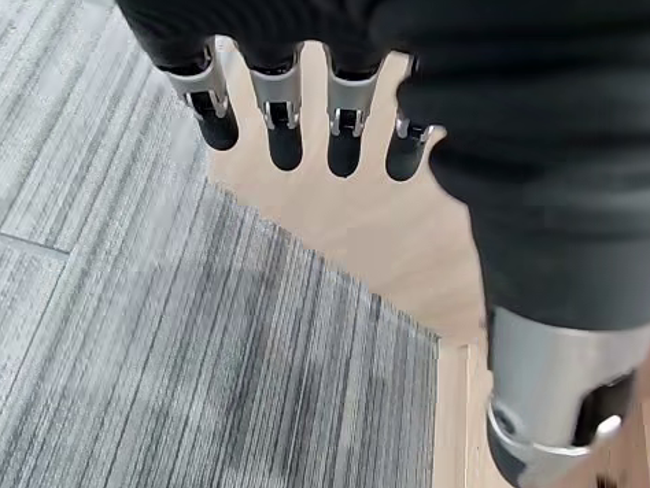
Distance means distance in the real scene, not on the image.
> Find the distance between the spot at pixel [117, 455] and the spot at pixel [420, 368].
About 403 millimetres.
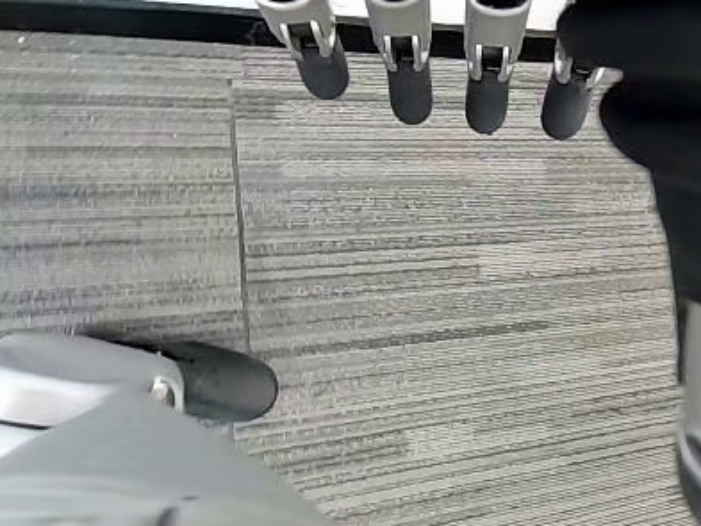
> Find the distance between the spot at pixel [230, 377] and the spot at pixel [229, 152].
About 229 millimetres.
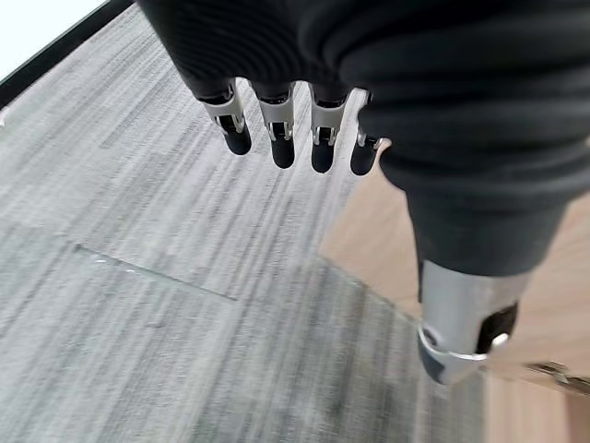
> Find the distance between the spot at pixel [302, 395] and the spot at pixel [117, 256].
About 422 millimetres.
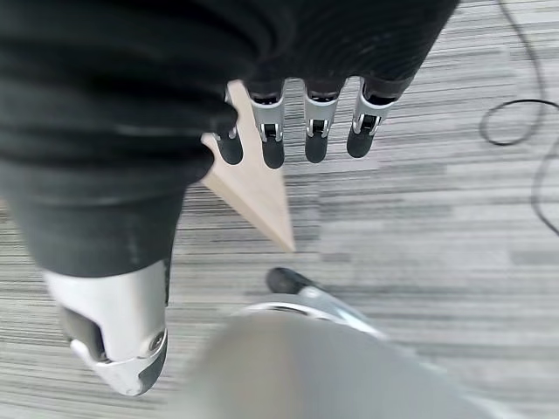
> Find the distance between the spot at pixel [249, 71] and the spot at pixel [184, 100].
About 21 millimetres.
